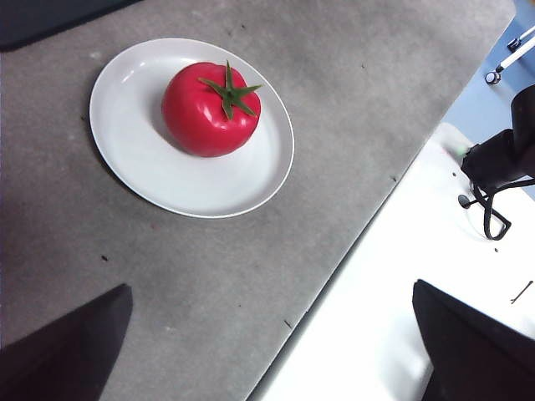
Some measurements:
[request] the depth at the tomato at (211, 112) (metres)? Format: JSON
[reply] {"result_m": 0.310}
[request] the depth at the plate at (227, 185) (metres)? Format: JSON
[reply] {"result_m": 0.354}
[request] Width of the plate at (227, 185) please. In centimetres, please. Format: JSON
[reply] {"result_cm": 18.6}
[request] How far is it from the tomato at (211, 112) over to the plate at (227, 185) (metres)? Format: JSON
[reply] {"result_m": 0.074}
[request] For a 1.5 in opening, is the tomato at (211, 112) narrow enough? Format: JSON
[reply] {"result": false}
